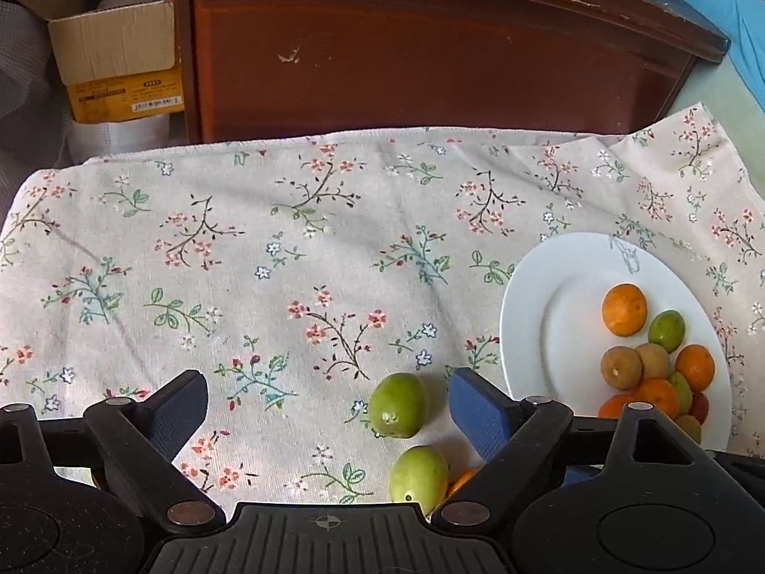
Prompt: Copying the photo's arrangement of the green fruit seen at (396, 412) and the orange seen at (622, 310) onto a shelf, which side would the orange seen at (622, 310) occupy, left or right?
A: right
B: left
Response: A: right

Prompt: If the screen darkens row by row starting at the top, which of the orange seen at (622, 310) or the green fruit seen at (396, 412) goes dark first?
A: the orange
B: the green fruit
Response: A: the orange

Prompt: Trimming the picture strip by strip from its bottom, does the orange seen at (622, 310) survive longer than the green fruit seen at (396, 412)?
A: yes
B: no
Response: A: yes

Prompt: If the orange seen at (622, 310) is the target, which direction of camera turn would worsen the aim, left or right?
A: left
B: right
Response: A: left

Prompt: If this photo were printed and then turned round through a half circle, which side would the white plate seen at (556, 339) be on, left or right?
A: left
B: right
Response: A: left

